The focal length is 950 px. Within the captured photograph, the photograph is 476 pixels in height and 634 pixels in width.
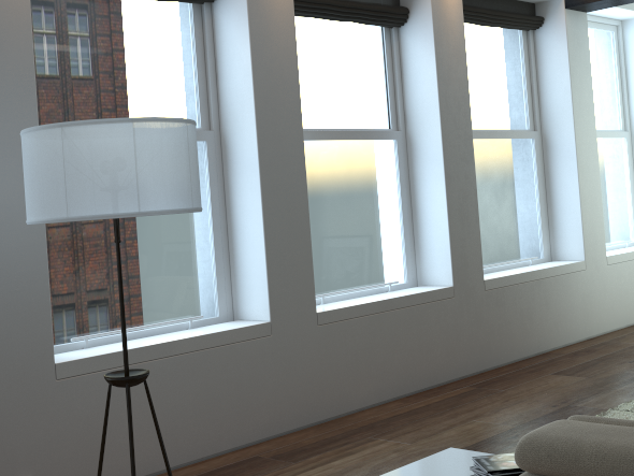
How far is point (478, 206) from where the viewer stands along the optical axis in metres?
7.85

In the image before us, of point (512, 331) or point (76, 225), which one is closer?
point (76, 225)

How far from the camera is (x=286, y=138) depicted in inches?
228

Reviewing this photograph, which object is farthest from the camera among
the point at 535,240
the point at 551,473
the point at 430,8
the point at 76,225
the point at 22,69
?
the point at 535,240

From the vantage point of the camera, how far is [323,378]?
598 centimetres

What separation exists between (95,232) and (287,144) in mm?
1317

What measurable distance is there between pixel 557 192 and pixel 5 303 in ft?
18.0

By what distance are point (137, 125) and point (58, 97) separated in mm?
1756

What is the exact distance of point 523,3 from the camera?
330 inches

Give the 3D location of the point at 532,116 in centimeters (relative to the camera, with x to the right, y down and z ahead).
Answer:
(193, -109, 856)

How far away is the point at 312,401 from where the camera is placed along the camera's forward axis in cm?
590

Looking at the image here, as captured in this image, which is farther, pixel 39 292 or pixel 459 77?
pixel 459 77

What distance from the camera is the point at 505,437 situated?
5.31m

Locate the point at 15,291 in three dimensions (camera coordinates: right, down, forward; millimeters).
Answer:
(-1420, 252, 4476)

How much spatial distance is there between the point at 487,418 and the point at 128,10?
3.20 metres

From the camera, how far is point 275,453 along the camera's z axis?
5.30 metres

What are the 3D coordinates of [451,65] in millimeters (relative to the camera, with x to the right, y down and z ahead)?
(1006, -1291, 7071)

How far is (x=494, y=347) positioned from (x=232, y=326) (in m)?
2.57

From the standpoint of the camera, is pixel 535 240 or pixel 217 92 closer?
pixel 217 92

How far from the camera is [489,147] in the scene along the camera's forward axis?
7.99 meters

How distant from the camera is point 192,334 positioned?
5.33 m

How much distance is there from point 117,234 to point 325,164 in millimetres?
2880

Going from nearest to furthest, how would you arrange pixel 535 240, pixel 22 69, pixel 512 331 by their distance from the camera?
pixel 22 69
pixel 512 331
pixel 535 240
